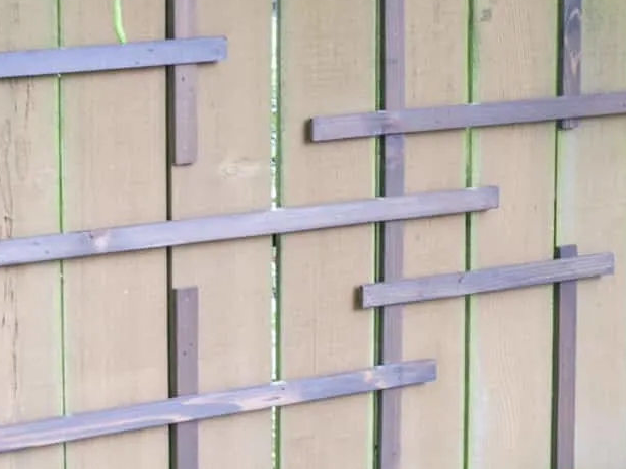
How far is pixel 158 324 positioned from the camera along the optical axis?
101 inches

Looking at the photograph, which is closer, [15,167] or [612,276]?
[15,167]

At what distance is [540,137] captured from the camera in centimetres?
285

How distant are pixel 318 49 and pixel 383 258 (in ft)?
1.16

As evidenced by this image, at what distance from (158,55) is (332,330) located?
528mm

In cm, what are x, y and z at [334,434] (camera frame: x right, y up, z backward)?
(3, -32, -274)

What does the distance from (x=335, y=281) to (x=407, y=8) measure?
1.47ft

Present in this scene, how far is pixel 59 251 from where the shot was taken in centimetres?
247

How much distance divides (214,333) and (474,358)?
482mm

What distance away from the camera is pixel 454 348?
2.83m

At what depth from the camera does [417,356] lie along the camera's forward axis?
280 centimetres

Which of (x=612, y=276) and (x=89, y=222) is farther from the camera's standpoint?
(x=612, y=276)

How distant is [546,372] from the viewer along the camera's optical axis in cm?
292

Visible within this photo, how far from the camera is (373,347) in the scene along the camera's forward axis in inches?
108

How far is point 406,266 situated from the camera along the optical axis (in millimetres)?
2761

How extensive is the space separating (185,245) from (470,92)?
550mm

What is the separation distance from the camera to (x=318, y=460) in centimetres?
273

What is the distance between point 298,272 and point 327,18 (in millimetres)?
397

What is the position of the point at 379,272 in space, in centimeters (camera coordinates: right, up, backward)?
(11, -6, -274)

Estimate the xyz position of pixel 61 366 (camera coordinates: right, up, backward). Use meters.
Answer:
(-0.36, -0.19, -2.51)
